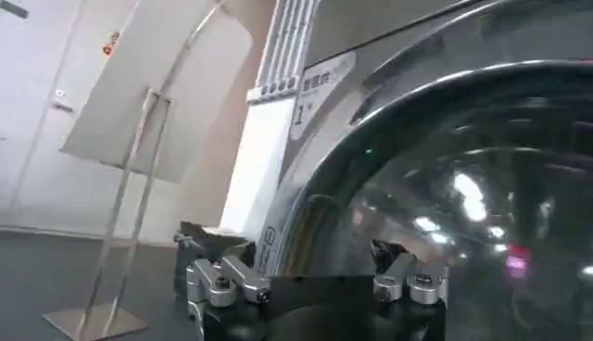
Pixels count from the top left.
1. From where this photo was taken, how far away is pixel column 72, row 29, in metres?
2.68 m
2. Pixel column 82, row 66 — depth, in metres?
2.75 m
3. Checking: how far is pixel column 246, row 215 from pixel column 82, row 66, in metres?
2.22 m
4. What's the depth of pixel column 301, row 228 in this frame, in metres?
0.37 m
5. What's the distance to pixel column 157, row 49 from the camera position, in metres?
1.31 m
6. Can you see whether pixel column 21, row 135 or pixel column 246, row 215 is farther from the camera?
pixel column 21, row 135
